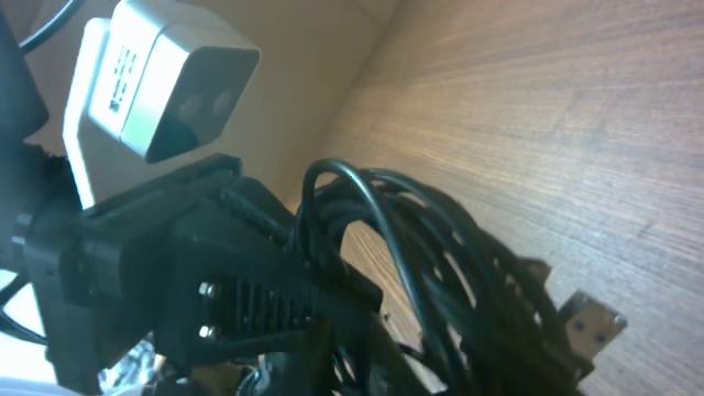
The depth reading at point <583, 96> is 288 millimetres.
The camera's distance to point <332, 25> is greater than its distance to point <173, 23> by 703 millimetres.
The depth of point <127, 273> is 107 millimetres.
